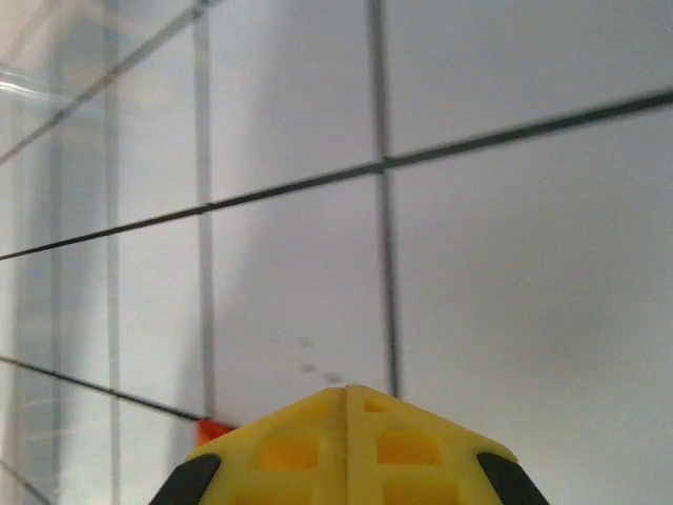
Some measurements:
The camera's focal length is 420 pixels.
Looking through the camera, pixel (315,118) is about 15.3 centimetres away.
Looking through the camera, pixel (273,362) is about 16.5 centimetres away.
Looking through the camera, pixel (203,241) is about 19.6 centimetres away.
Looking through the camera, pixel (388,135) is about 13.3 centimetres away.
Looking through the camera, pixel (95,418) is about 26.9 centimetres away.
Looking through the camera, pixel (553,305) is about 10.3 centimetres away.
